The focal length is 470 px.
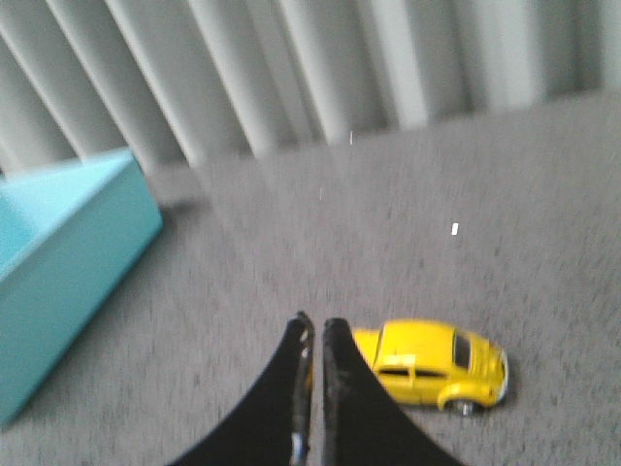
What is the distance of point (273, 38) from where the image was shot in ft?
2.11

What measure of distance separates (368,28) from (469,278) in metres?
0.39

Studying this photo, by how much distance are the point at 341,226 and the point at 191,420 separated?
9.00 inches

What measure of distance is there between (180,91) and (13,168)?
397mm

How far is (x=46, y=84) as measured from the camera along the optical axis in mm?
748

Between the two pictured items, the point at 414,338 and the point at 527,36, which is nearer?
the point at 414,338

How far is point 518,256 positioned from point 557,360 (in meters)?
0.10

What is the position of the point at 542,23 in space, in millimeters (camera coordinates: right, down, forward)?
(259, -225, 543)

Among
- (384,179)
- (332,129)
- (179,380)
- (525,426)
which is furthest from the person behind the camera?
(332,129)

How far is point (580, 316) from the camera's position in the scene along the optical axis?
1.020 feet

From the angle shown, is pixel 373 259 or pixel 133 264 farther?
pixel 133 264

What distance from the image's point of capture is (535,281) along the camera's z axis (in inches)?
13.61

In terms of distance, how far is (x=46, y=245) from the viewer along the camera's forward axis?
44.2cm

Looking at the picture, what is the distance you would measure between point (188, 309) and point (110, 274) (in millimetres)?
128

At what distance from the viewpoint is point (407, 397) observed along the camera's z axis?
0.29 metres

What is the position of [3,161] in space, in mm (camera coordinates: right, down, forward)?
(-558, -109, 859)

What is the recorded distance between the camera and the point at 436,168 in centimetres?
51.6

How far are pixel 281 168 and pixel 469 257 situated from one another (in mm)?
324

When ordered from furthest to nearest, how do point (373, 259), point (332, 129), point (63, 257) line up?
point (332, 129) → point (63, 257) → point (373, 259)

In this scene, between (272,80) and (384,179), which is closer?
(384,179)

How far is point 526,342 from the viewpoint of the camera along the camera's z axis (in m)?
0.31

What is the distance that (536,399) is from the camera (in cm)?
27.6

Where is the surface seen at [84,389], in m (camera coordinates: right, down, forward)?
(-0.192, 0.140, 0.401)
